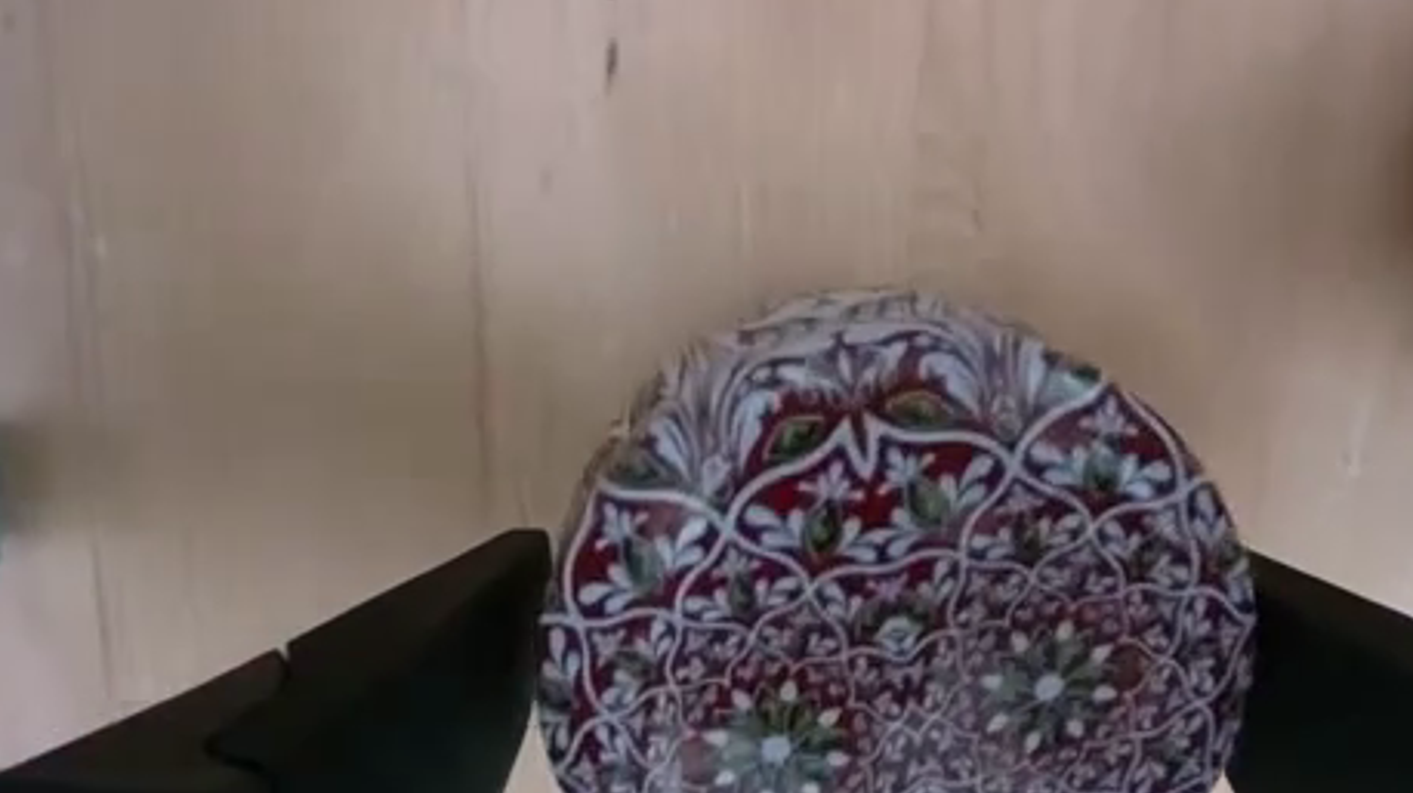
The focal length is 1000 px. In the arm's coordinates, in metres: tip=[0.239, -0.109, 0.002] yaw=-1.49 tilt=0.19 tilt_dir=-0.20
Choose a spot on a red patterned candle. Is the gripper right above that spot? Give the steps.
Red patterned candle: pixel (899, 618)
Where the gripper would land: (857, 576)
Offset right in the picture ≈ 0.000 m
Offset up in the picture ≈ 0.005 m (as if seen from straight overhead; perspective puts the point's pixel below the landing spot)
Picture right, in the arm's axes = (cos(yaw), sin(yaw)) = (cos(-1.49), sin(-1.49)) = (0.081, -0.997)
Picture up, in the arm's axes = (-sin(yaw), cos(yaw)) = (0.997, 0.081)
Move = offset right × picture right + offset up × picture up = 0.000 × (0.081, -0.997) + 0.005 × (0.997, 0.081) = (0.005, 0.000) m
New position = tip + move = (0.239, -0.109) + (0.005, 0.000) = (0.244, -0.109) m
Distance to move = √(0.005² + 0.000²) = 0.005 m
Lined up (within 0.02 m)? 0.005 < 0.02, so yes
